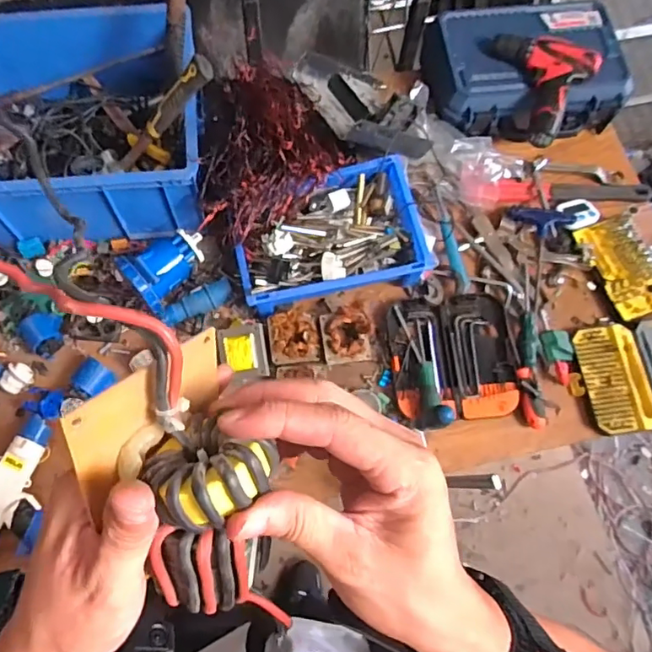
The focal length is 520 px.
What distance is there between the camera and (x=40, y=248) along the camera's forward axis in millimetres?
904

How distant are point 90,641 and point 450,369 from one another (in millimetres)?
768

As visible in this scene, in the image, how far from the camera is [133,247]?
93.9cm

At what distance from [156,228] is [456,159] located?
0.57 meters

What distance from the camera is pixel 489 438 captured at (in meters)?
0.87

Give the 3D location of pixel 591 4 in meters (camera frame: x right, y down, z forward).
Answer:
(0.508, -0.615, 1.088)

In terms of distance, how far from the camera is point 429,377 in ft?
2.87

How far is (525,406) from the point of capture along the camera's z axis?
88.9cm

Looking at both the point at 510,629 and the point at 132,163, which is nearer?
the point at 510,629

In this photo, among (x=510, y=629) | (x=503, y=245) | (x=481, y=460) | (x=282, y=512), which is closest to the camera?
(x=282, y=512)

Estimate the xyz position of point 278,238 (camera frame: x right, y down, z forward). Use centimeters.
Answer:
(-8.1, -13.9, 86.5)

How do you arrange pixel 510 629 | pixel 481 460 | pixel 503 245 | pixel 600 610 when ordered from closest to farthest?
pixel 510 629, pixel 481 460, pixel 503 245, pixel 600 610

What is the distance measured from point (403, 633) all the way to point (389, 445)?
0.08m

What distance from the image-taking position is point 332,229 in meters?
0.90

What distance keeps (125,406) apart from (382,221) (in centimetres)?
76.9

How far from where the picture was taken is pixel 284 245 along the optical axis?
0.86m

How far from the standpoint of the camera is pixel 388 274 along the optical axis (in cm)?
88.1

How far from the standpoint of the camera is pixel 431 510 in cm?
20.7

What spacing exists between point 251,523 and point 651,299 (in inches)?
39.69

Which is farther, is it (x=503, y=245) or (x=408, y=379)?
(x=503, y=245)

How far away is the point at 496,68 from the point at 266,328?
0.65 metres

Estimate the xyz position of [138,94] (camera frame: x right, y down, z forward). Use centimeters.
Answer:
(-36.2, -43.7, 101.2)

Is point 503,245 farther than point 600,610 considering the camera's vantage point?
No
